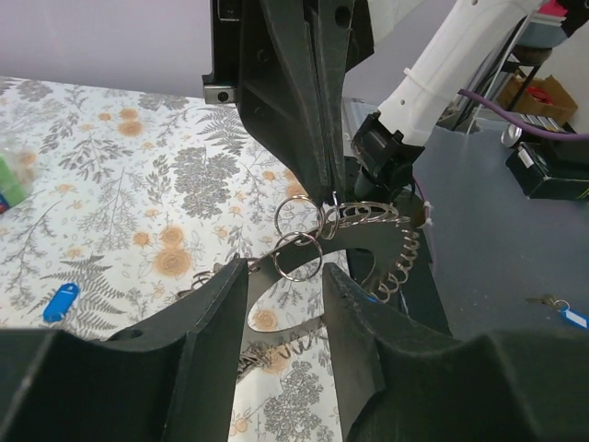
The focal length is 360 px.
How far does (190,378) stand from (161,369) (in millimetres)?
17

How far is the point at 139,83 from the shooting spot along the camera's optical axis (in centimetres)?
70.0

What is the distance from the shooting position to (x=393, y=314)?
0.09 m

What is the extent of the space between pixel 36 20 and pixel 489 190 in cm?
84.9

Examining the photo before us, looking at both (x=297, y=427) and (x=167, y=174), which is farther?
(x=167, y=174)

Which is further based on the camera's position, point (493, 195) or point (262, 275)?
point (493, 195)

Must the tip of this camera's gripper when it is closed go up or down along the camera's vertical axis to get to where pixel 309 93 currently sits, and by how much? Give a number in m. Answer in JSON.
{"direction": "up", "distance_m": 0.074}

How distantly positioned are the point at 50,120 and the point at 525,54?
5.015 feet

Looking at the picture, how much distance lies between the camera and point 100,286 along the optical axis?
0.43 metres

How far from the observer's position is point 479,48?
37.9 cm

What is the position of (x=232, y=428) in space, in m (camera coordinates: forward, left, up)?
(0.356, 0.055, -0.203)

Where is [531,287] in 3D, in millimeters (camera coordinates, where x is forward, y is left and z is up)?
(533, -364, -95)

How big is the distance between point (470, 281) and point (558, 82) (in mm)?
2706

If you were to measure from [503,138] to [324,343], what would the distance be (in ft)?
2.03

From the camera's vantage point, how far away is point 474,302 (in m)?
0.50

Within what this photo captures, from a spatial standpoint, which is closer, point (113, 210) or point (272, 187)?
point (113, 210)

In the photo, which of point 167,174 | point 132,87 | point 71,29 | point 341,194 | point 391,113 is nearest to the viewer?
point 341,194

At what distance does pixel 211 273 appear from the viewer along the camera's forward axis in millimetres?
462

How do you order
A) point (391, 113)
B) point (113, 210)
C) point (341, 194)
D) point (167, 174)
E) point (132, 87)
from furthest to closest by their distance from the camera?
point (132, 87), point (167, 174), point (113, 210), point (391, 113), point (341, 194)

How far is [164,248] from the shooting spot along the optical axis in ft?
1.55

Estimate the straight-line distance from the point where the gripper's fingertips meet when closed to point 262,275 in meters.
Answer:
0.02

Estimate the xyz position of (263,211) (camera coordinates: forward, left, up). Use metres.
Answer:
(0.540, 0.035, 0.019)

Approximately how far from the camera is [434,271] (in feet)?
1.71

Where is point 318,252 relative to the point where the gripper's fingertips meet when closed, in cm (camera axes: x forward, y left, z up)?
(1.7, -1.6, 0.5)

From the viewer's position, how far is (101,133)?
0.59 metres

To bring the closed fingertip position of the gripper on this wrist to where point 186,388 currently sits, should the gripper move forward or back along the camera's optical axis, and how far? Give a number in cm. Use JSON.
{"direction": "back", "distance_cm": 8.6}

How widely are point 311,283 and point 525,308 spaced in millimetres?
310
